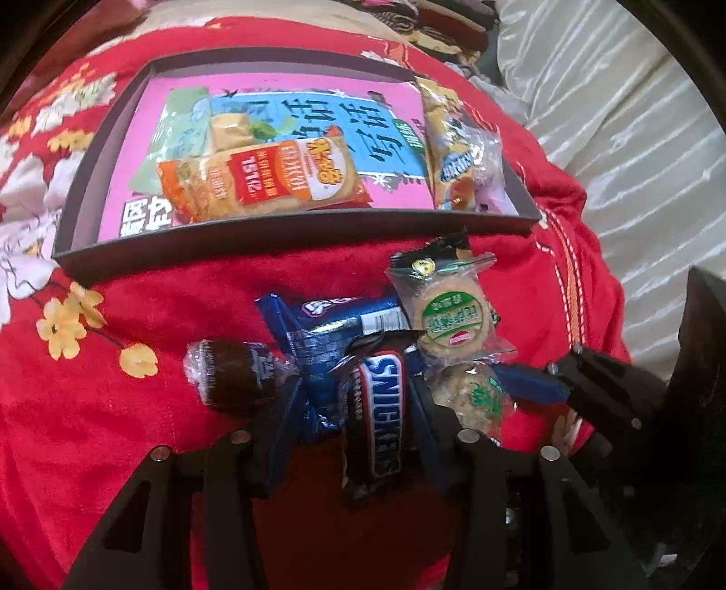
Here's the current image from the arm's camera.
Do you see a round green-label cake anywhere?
Yep
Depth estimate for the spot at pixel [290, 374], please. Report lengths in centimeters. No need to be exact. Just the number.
11
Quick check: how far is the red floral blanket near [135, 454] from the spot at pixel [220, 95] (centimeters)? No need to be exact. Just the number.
24
